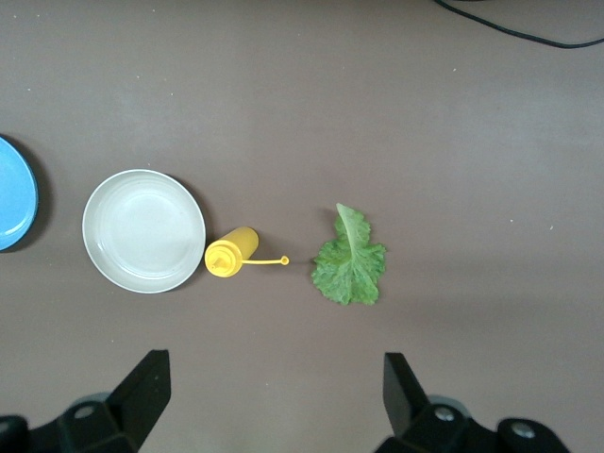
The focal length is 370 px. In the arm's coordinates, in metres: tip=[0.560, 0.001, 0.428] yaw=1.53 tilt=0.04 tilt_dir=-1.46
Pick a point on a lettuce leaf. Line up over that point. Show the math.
Lettuce leaf: pixel (351, 264)
Spot straight below the gripper: (306, 232)
Gap right in the image ≈ 0.071 m
Gap up in the image ≈ -0.049 m
Image right, in the arm's axes = (cos(yaw), sin(yaw)) = (cos(1.53), sin(1.53)) = (0.041, 0.999)
Image up, in the arm's axes = (-sin(yaw), cos(yaw)) = (-0.999, 0.041)
Move = gap right · image right + gap up · image up = 0.071 · (0.041, 0.999) + (-0.049) · (-0.999, 0.041) = (0.052, 0.069) m
New position = tip + move = (0.560, 0.001) + (0.052, 0.069) = (0.612, 0.070) m
Length of the move = √(0.052² + 0.069²) = 0.086 m
Lined up already (within 0.02 m)? 0.086 ≥ 0.02, so no
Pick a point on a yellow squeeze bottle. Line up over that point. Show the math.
Yellow squeeze bottle: pixel (227, 254)
Spot straight below the gripper: (306, 232)
Gap right in the image ≈ -0.092 m
Gap up in the image ≈ -0.006 m
Image right, in the arm's axes = (cos(yaw), sin(yaw)) = (cos(1.53), sin(1.53)) = (0.041, 0.999)
Image up, in the arm's axes = (-sin(yaw), cos(yaw)) = (-0.999, 0.041)
Move = gap right · image right + gap up · image up = -0.092 · (0.041, 0.999) + (-0.006) · (-0.999, 0.041) = (0.002, -0.092) m
New position = tip + move = (0.560, 0.001) + (0.002, -0.092) = (0.562, -0.091) m
Length of the move = √(0.002² + (-0.092)²) = 0.092 m
Lined up already (within 0.02 m)? 0.092 ≥ 0.02, so no
